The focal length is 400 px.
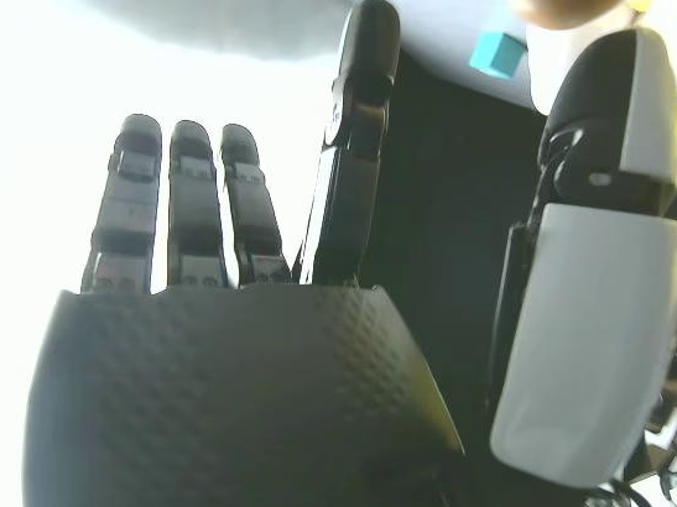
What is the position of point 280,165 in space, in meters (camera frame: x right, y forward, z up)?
(-0.067, 0.457, 0.102)

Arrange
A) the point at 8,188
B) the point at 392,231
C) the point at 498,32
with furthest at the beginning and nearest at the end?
1. the point at 392,231
2. the point at 498,32
3. the point at 8,188

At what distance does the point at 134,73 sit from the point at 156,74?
0.058 feet

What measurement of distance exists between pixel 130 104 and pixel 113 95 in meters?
0.01

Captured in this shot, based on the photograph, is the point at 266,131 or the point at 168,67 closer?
the point at 168,67

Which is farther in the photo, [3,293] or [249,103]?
[249,103]

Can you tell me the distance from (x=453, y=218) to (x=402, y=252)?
10.5cm

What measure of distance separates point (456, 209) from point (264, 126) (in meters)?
0.40

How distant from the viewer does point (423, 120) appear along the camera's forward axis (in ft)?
2.28

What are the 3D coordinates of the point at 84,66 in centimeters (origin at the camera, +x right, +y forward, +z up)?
(-16.6, 25.2, 12.3)

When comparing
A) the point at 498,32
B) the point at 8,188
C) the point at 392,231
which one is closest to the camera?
the point at 8,188

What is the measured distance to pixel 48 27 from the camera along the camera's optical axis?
22.5 centimetres

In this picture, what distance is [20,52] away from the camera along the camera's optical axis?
220 mm

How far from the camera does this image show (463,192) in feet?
2.25

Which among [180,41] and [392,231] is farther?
[392,231]

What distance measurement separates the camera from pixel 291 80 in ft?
1.35

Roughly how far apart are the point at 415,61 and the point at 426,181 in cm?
19.3

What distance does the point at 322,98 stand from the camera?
1.508ft

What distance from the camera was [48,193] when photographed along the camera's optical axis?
269 millimetres

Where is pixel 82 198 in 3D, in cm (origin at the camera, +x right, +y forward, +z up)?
(-19.2, 28.9, 4.1)

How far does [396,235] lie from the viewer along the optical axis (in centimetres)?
69.3

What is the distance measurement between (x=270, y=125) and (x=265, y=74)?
0.05m

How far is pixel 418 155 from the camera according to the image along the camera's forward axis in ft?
2.28
